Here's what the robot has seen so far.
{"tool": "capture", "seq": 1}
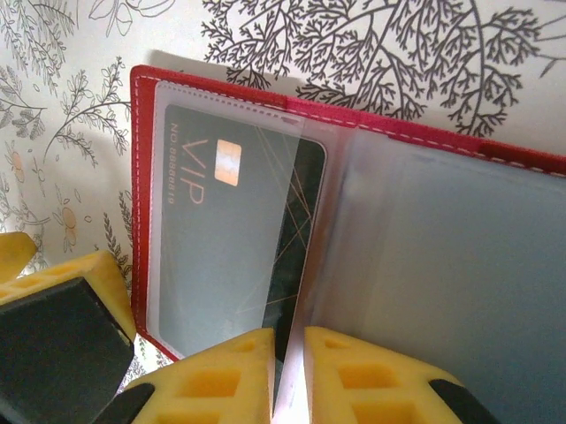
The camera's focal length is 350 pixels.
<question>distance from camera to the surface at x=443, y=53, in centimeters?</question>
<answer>6.6 cm from the camera.</answer>
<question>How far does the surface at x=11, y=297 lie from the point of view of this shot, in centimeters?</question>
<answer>About 10.0 cm from the camera.</answer>
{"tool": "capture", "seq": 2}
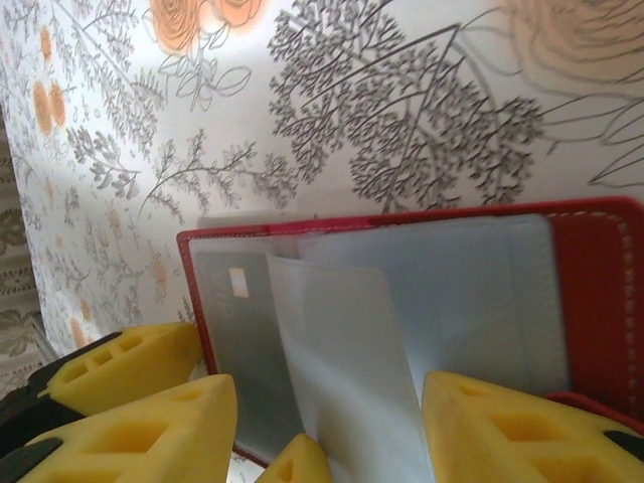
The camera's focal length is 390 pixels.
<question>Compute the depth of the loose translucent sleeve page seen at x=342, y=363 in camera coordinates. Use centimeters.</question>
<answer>Around 10.8 cm.</answer>
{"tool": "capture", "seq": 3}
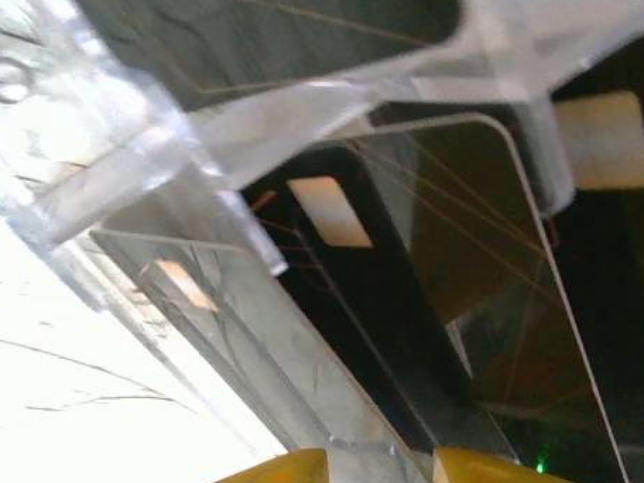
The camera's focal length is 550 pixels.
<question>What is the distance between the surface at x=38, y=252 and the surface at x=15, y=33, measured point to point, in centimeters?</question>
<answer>About 3.7 cm.</answer>
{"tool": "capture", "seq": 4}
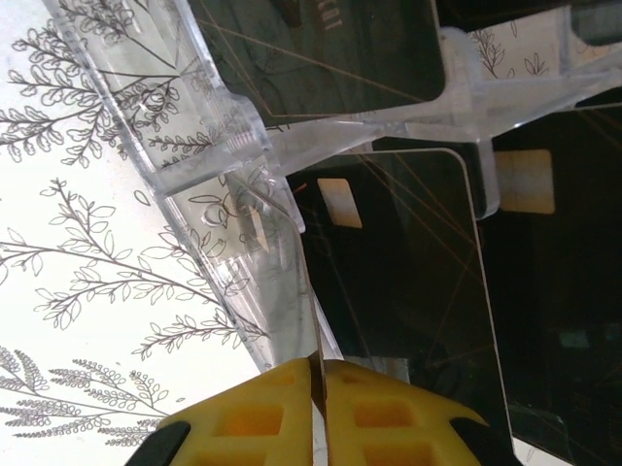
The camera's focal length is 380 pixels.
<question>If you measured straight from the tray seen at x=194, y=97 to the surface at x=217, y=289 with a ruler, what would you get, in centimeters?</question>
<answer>Best guess: 6.1 cm.</answer>
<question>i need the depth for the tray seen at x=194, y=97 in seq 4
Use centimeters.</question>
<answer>Its depth is about 10.5 cm.</answer>
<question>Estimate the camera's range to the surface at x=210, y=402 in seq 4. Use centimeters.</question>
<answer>I'd estimate 7.0 cm.</answer>
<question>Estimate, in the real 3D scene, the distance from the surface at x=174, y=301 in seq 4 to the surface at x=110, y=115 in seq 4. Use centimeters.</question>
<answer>About 6.0 cm apart.</answer>
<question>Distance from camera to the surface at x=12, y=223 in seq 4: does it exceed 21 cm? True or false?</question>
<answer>false</answer>
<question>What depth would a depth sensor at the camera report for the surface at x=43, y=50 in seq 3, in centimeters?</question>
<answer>It's about 9.5 cm away.</answer>
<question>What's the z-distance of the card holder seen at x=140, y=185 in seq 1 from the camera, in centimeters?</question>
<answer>It's about 12.1 cm away.</answer>
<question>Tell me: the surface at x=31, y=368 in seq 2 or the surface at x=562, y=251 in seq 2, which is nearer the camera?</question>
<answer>The surface at x=562, y=251 in seq 2 sits closer.</answer>
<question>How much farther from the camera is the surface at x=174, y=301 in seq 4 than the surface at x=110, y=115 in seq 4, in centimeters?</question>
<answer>The surface at x=174, y=301 in seq 4 sits 2.4 cm further back.</answer>
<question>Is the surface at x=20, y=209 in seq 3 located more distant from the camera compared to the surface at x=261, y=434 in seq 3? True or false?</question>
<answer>false</answer>
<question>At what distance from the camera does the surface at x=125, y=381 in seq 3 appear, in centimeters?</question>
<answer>12.0 cm from the camera.</answer>
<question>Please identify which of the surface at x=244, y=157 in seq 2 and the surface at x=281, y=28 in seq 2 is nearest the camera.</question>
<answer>The surface at x=281, y=28 in seq 2, it seems.</answer>
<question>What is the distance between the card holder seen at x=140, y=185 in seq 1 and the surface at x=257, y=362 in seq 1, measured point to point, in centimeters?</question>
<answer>roughly 7.9 cm</answer>
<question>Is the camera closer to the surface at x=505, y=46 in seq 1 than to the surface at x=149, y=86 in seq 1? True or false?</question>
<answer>true</answer>
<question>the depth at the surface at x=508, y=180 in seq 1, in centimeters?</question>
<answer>It's about 6.1 cm away.</answer>
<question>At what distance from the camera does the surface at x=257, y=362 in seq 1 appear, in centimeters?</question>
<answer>7.1 cm.</answer>
